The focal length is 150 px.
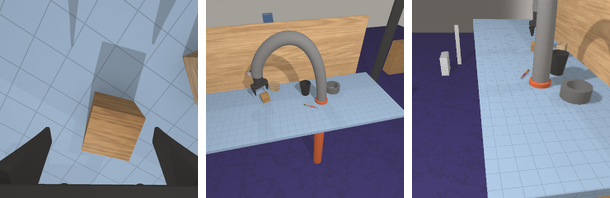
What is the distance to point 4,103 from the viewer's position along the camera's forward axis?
0.659 ft

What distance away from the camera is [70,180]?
242mm

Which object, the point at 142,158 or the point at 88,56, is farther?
the point at 142,158

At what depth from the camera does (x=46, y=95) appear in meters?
0.197

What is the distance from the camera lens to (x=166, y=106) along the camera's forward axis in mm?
201

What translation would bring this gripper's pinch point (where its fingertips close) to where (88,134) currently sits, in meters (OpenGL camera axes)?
(-0.013, -0.005, -0.024)

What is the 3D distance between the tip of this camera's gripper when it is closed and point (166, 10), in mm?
156

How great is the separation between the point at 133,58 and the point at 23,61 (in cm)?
13.8

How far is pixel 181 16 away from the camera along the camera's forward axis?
0.548 feet

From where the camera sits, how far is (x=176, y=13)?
16.6 cm

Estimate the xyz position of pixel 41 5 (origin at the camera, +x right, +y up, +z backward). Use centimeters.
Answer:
(-6.5, 10.6, -16.4)

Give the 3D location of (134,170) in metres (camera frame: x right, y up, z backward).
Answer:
(0.058, -0.116, -0.236)

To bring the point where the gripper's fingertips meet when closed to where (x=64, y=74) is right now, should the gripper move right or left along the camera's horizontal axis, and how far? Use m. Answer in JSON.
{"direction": "left", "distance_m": 0.048}

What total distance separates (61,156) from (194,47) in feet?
0.784

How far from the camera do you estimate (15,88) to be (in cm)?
19.4

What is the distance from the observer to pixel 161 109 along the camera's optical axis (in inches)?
7.97

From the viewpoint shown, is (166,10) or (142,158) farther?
(142,158)

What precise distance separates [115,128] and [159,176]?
156 mm

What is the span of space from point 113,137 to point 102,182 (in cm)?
13.4

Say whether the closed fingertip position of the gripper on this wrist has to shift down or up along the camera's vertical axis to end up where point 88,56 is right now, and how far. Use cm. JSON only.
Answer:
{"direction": "up", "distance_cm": 8.4}

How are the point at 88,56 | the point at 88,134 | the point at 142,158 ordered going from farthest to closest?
the point at 142,158
the point at 88,56
the point at 88,134

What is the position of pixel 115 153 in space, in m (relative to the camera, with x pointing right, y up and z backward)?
(0.018, -0.060, -0.160)

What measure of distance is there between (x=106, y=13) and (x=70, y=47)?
5.7 cm

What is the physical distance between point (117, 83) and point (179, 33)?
3.65 inches

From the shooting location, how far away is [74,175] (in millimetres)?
239

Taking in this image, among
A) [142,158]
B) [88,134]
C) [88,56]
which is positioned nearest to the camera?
[88,134]
